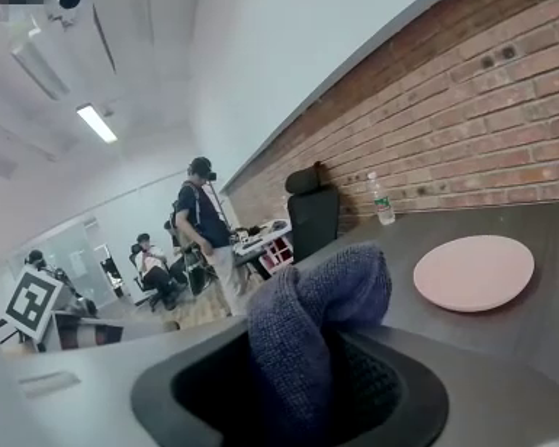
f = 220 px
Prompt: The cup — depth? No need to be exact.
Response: I can't see the cup here.

Prompt: Point to the plate.
Response: (474, 272)

Prompt: Where in the image can you see the cloth?
Response: (317, 318)

